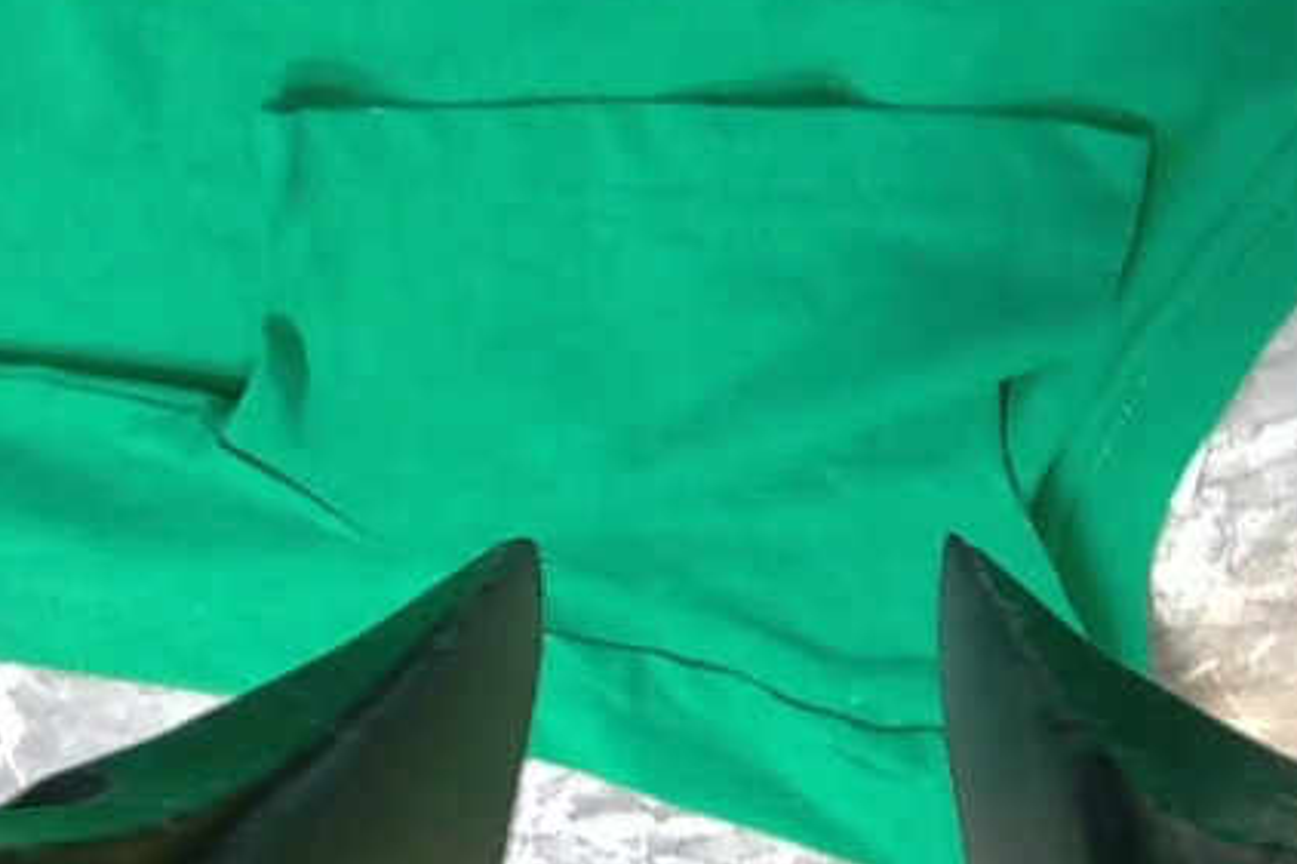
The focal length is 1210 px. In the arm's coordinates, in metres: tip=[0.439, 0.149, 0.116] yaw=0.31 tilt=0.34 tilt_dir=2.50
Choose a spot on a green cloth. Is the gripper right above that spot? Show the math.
Green cloth: pixel (736, 146)
Where the gripper would land: (853, 243)
Offset right in the picture ≈ -0.022 m
Offset up in the picture ≈ 0.016 m
Picture right, in the arm's axes = (cos(yaw), sin(yaw)) = (cos(0.31), sin(0.31)) = (0.952, 0.305)
Picture up, in the arm's axes = (-sin(yaw), cos(yaw)) = (-0.305, 0.952)
Move = offset right × picture right + offset up × picture up = -0.022 × (0.952, 0.305) + 0.016 × (-0.305, 0.952) = (-0.026, 0.009) m
Target = tip + move = (0.439, 0.149) + (-0.026, 0.009) = (0.413, 0.158) m
Length of the move = √((-0.026)² + 0.009²) = 0.028 m
Lined up (within 0.02 m)? 0.028 ≥ 0.02, so no
